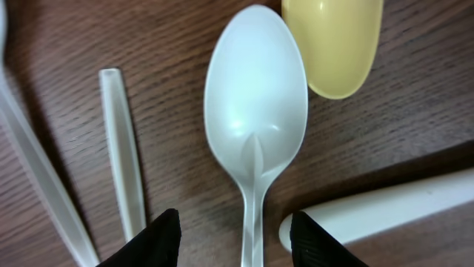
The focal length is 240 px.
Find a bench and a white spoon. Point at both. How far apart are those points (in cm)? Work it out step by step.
Bench: at (89, 44), depth ≈ 9.2 cm
White spoon: at (255, 111), depth ≈ 9.0 cm
Difference in the image plane ≈ 7.0 cm
Depth difference = 9.2 - 9.0 = 0.2 cm
Total distance = √(difference in the image plane² + depth difference²) = √(7.0² + 0.2²) = 7.0 cm
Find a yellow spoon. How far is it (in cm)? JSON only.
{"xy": [337, 44], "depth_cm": 8.2}
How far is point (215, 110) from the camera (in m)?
0.089
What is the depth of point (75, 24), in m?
0.091
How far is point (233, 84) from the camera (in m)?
0.085
